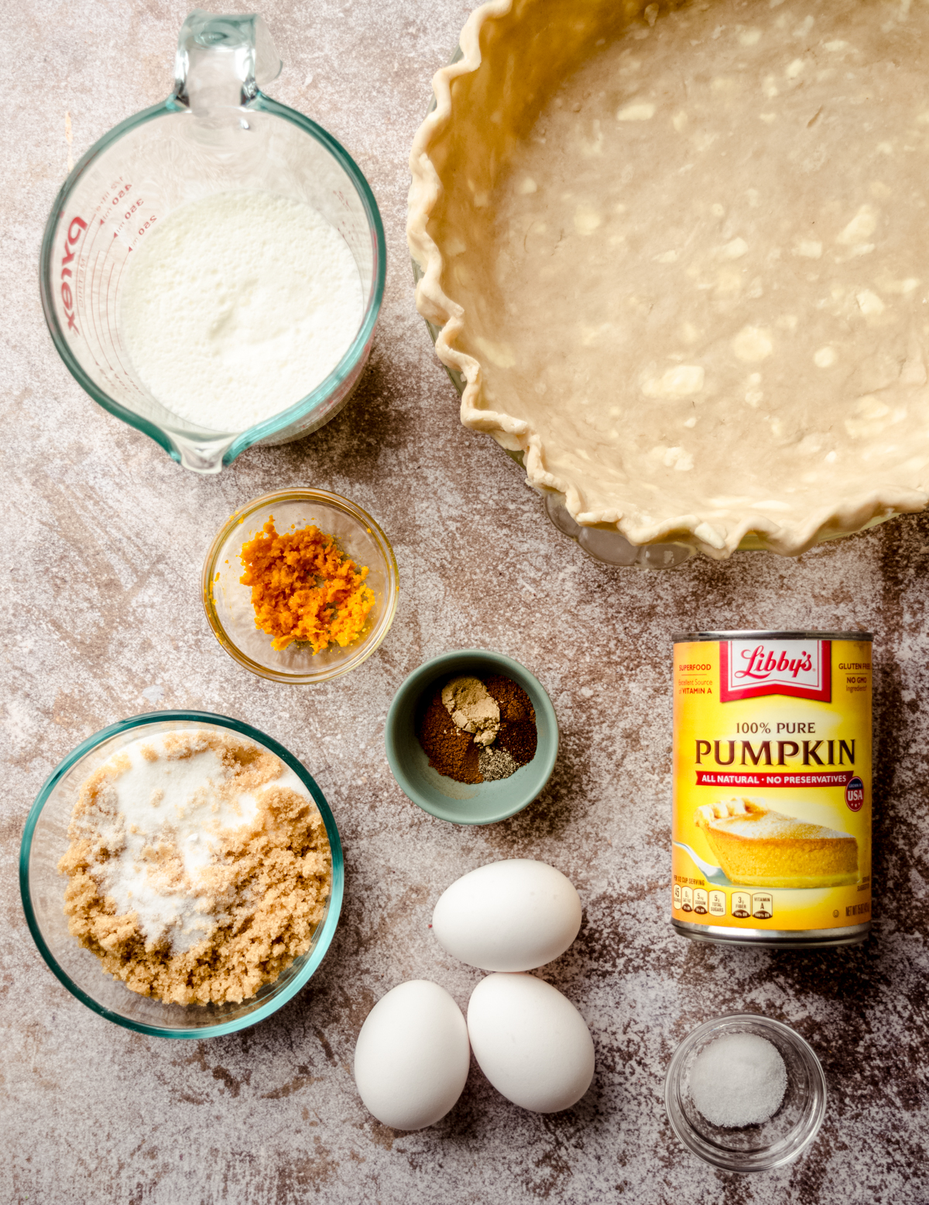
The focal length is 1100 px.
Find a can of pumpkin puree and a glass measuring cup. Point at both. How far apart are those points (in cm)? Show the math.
Can of pumpkin puree: at (773, 788), depth ~ 36.9 cm
Glass measuring cup: at (177, 175), depth ~ 39.6 cm
Gap across the image ~ 29.9 cm
Depth gap = 39.6 - 36.9 = 2.7 cm
Distance = sqrt(gap across the image**2 + depth gap**2) = sqrt(29.9**2 + 2.7**2) = 30.0 cm
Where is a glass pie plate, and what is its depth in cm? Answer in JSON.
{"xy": [553, 502], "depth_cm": 42.2}
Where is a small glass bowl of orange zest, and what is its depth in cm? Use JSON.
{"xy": [311, 593], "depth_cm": 41.4}
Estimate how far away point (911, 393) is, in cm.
36.4
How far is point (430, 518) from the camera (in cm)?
43.2
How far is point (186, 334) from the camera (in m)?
0.392
